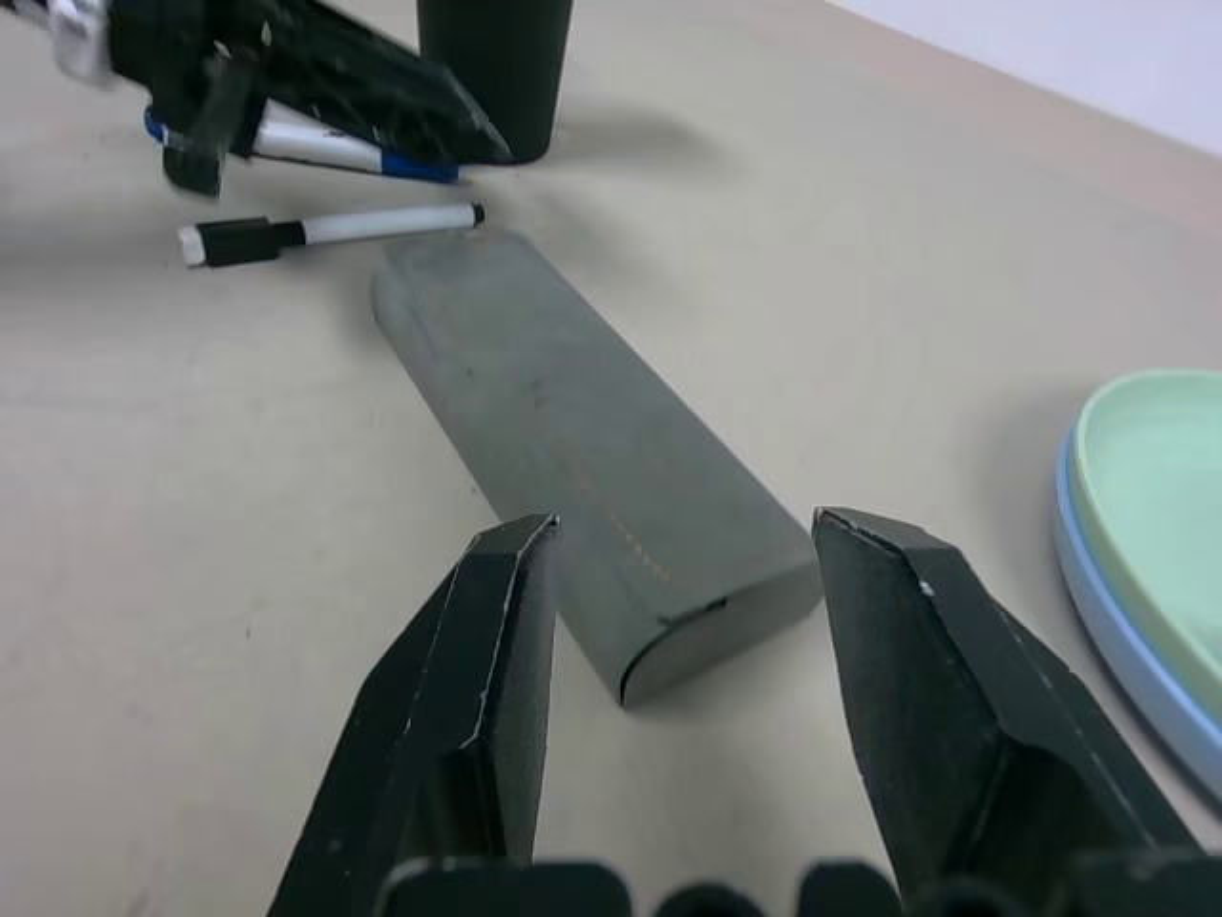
estimated width of the grey case at pixel (573, 469): 2.3 in.
the black cap at pixel (241, 241) vs the light blue plate at pixel (1098, 610) farther: The black cap.
range to the grey case at pixel (573, 469): 7.0 in.
